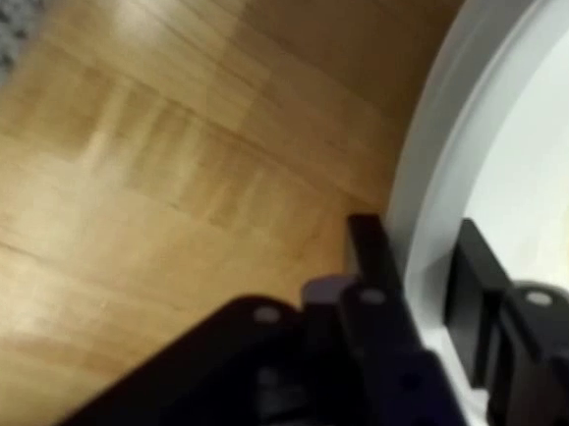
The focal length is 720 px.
<question>The spot at column 169, row 125 from the spot at column 403, row 165, distance, in cm? Format: JSON</question>
<answer>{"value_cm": 6.6}</answer>
<question>the depth at the spot at column 287, row 271, in cm? Format: JSON</question>
<answer>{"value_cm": 22.3}</answer>
<question>Is it the case that the spot at column 237, row 264 is closer to the camera than the spot at column 33, row 83? Format: JSON</question>
<answer>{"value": false}</answer>
<question>please estimate depth for the spot at column 169, row 125
(in cm) Format: JSON</question>
<answer>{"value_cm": 18.7}</answer>
<question>In this image, which is closer: the spot at column 539, row 399 or the spot at column 403, row 165? Format: JSON</question>
<answer>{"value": "spot at column 539, row 399"}</answer>
